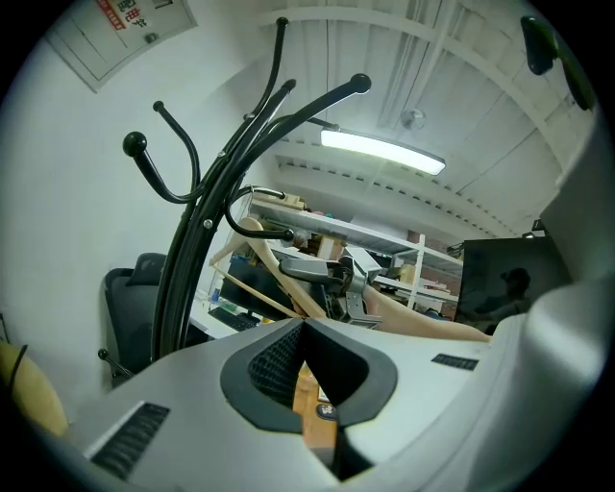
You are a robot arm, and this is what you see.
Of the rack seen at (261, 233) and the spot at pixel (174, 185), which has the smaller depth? the rack seen at (261, 233)
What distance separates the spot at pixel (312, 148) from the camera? 183.1 cm
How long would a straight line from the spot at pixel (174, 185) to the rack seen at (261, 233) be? 92.3 cm
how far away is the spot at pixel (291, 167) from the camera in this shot 234.2 cm
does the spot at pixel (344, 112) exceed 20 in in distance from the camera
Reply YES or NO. YES
